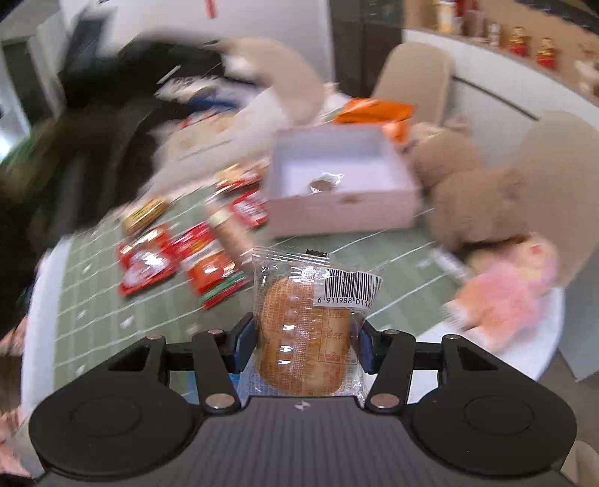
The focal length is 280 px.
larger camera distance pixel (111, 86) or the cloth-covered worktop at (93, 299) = cloth-covered worktop at (93, 299)
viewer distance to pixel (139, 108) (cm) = 15
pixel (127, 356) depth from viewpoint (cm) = 7
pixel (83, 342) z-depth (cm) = 29
